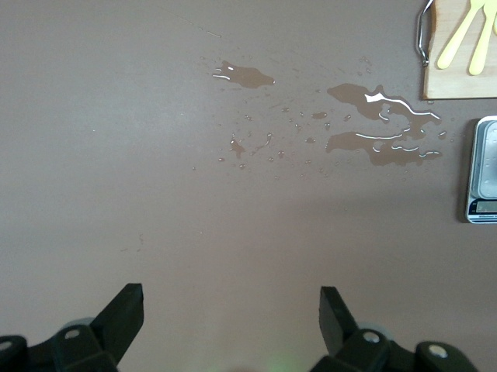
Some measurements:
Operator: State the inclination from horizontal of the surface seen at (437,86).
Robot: 3 deg
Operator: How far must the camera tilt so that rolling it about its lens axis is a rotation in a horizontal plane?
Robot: 11 deg
